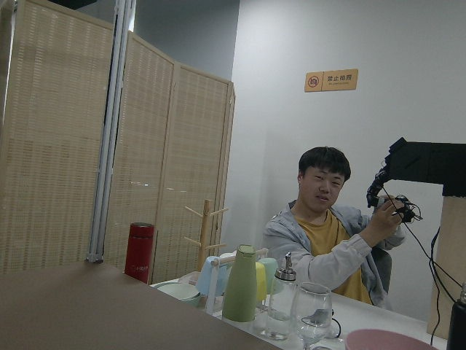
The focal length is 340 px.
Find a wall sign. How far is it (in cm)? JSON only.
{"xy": [330, 80], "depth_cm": 252.6}
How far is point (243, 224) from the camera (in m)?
2.877
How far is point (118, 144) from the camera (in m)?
1.496
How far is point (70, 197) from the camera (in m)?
1.374
